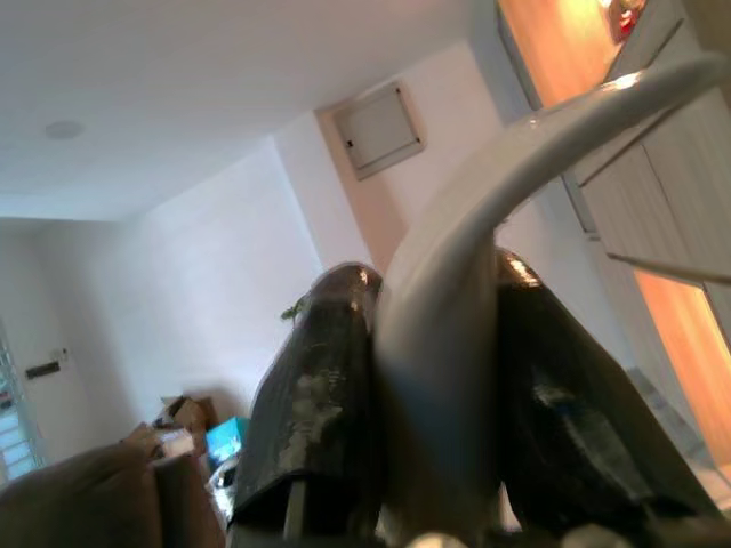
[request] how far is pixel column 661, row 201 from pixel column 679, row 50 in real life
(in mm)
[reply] 399 mm.
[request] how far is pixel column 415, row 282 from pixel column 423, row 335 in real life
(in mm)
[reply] 7 mm.
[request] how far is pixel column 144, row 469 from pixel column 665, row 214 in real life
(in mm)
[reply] 1227 mm.
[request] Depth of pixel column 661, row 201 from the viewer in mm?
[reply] 1030 mm.
